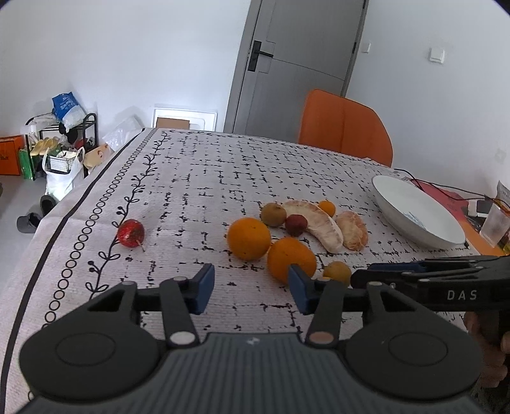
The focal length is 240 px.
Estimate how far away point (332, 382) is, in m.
0.042
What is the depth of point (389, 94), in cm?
118.8
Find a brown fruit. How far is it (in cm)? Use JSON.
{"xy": [296, 223], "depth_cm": 25.0}
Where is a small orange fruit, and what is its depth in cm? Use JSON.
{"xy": [248, 238], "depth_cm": 19.9}
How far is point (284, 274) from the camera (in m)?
0.186
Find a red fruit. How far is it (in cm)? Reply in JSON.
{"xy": [130, 233], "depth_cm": 18.3}
